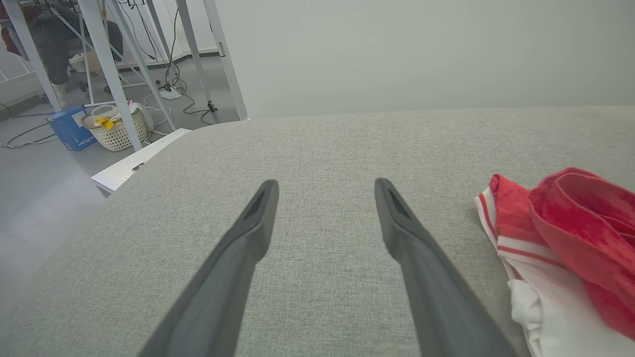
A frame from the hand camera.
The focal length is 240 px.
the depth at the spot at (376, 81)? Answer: 0.561 m
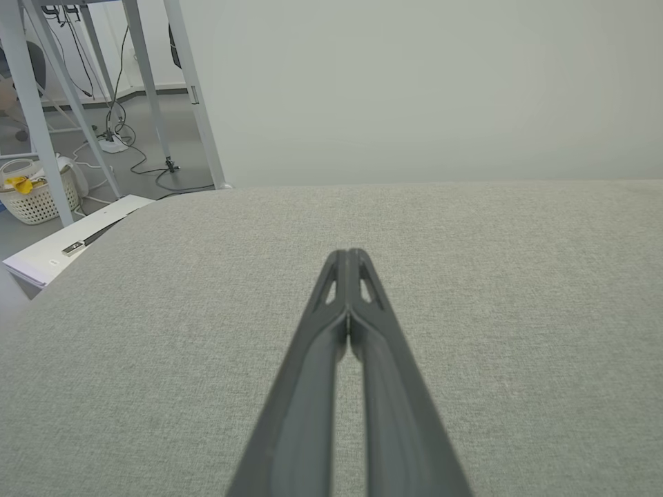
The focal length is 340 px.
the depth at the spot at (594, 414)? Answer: 0.186 m
